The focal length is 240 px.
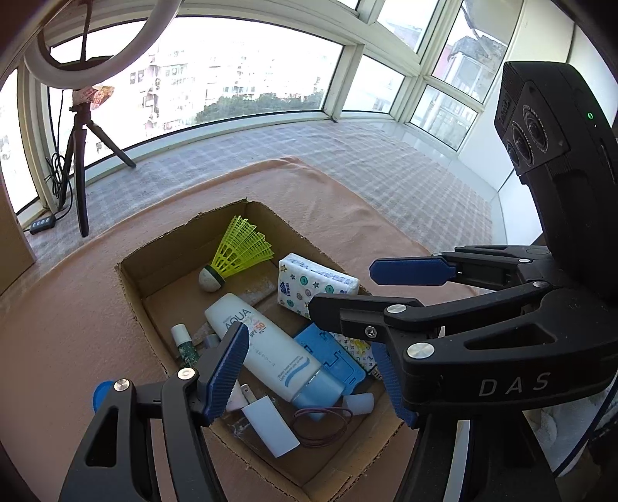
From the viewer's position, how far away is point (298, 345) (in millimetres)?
200

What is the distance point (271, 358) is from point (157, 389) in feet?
0.408

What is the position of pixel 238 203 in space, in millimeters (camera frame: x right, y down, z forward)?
(-79, -66, 248)

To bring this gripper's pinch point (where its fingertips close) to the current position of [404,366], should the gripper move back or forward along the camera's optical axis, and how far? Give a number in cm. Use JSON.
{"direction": "back", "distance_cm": 7.7}

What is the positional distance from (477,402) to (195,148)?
569mm

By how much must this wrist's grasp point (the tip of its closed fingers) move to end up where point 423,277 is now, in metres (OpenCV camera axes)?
(0.073, -0.026, 0.011)

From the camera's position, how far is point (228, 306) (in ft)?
0.698

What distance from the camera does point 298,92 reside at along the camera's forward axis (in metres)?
0.626

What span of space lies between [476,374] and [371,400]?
0.182m

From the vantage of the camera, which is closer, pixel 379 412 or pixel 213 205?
pixel 379 412

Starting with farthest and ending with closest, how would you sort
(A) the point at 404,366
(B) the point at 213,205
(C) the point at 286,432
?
1. (B) the point at 213,205
2. (C) the point at 286,432
3. (A) the point at 404,366

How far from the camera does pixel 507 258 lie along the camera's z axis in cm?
9.9

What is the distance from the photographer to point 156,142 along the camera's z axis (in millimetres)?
388

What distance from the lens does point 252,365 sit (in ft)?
0.600

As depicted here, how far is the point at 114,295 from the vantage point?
201mm

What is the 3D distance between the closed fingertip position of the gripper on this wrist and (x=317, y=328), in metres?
0.103

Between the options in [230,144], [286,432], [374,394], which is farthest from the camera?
[230,144]

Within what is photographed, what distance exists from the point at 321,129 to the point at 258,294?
2.086 ft

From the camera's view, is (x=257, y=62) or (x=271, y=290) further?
(x=257, y=62)

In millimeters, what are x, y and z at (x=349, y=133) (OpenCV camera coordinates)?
(135, -454, 730)

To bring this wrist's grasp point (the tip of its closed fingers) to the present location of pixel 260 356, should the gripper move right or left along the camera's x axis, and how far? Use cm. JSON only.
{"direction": "left", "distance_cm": 4.1}

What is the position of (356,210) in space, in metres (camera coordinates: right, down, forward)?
(0.080, -0.093, 0.406)

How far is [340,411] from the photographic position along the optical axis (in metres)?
0.165

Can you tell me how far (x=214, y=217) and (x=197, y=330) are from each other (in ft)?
0.386

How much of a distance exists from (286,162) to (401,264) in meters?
0.384

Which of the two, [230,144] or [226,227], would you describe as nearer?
[226,227]

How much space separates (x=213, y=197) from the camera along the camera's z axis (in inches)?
13.41
